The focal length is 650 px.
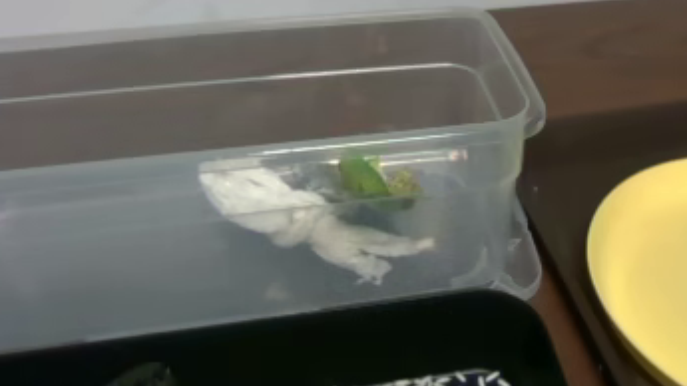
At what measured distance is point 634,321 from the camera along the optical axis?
11.22 inches

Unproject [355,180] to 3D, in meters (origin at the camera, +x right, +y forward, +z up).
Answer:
(0.006, 0.264, 0.005)

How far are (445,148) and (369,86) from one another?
128 mm

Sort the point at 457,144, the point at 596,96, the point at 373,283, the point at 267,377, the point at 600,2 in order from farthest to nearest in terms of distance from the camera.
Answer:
the point at 600,2, the point at 596,96, the point at 373,283, the point at 267,377, the point at 457,144

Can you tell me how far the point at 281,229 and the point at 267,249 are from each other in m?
0.013

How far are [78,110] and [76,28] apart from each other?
246 millimetres

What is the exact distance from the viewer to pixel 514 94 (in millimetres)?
280

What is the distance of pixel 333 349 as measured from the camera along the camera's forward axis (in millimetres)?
273

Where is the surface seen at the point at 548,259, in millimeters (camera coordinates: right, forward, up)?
(105, 320, -34)

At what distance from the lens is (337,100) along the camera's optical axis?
0.378 m

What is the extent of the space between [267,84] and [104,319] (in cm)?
14.6

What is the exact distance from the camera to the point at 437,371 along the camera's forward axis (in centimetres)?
28.0

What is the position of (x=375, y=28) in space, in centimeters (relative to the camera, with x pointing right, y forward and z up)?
(1.8, 35.3, 9.0)

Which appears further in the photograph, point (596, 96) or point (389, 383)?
point (596, 96)

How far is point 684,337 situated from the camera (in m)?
0.275

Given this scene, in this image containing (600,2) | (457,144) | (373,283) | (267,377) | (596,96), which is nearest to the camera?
(457,144)

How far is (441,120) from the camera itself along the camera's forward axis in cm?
38.4

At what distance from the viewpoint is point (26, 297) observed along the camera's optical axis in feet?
0.973

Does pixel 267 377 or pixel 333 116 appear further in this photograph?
pixel 333 116

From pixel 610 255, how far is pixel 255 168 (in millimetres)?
181

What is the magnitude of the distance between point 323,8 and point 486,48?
294 millimetres

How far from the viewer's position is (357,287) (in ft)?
0.996

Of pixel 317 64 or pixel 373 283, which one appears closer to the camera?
pixel 373 283
